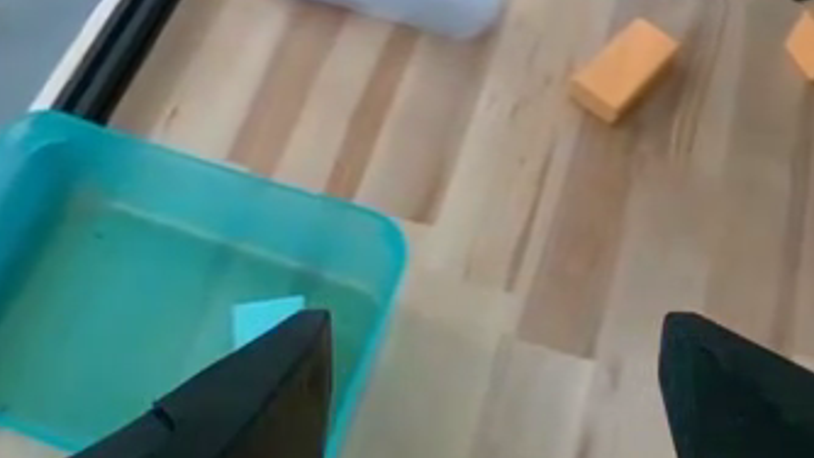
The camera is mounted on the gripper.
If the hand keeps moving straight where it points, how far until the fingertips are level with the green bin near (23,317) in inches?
8.9 inches.
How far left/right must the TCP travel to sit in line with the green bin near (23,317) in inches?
Left: 8.0 inches.
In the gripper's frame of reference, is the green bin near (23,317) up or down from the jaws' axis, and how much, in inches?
Down: 4.5 inches.
